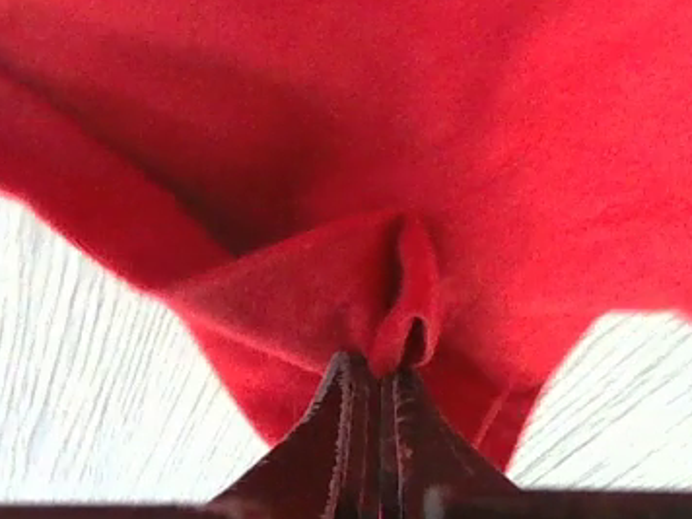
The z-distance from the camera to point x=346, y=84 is 5.8 in.
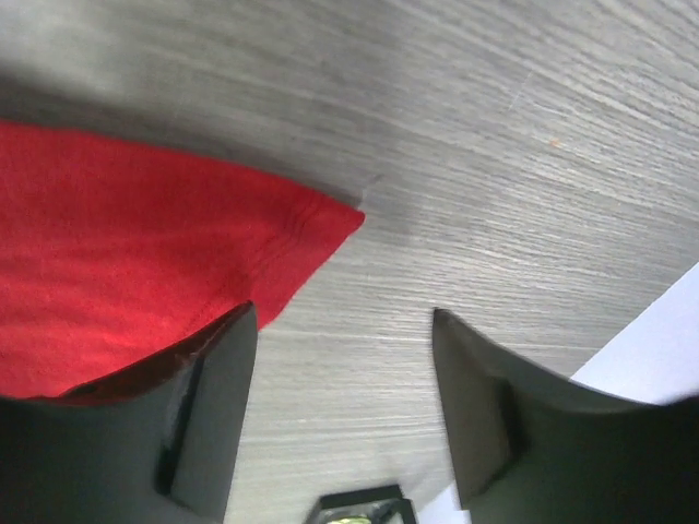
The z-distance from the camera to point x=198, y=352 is 3.8 in.
